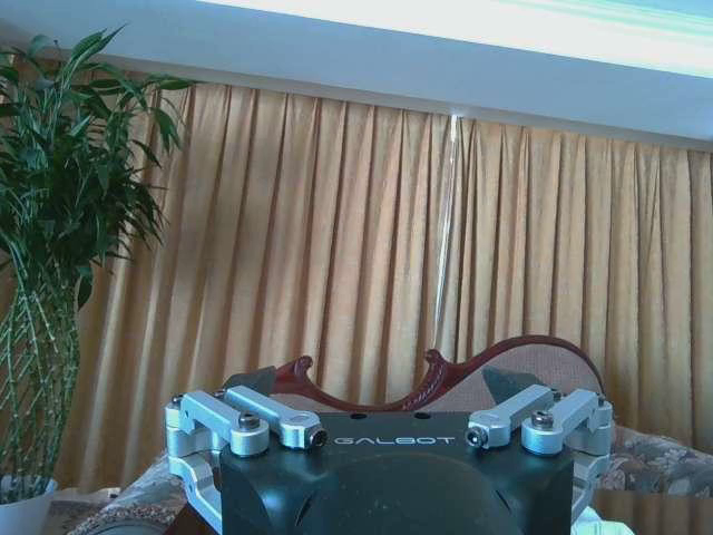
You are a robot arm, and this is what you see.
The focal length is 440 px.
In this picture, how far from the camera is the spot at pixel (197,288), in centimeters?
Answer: 238.5 cm.
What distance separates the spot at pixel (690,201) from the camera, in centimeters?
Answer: 274.4 cm.
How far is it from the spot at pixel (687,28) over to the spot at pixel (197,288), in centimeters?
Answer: 260.5 cm.
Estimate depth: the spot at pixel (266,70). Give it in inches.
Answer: 86.8 in.
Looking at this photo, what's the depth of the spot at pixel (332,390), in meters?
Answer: 2.359 m.
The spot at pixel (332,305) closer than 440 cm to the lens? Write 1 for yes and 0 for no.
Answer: 1
